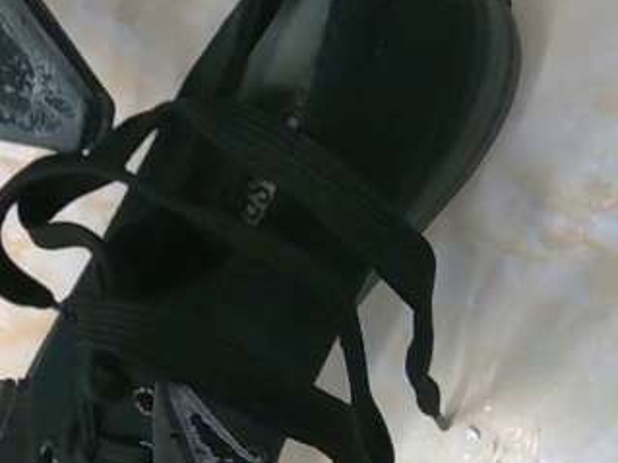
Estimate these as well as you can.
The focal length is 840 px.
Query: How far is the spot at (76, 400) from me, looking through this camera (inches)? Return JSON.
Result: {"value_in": 8.2}
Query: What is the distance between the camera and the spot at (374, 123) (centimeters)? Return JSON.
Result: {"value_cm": 17.1}
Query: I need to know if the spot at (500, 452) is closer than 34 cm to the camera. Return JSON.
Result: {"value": true}
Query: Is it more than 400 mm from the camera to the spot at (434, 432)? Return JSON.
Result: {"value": false}
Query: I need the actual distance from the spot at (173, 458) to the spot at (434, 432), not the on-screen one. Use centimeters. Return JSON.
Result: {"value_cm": 12.3}
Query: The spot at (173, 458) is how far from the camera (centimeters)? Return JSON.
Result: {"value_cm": 11.2}
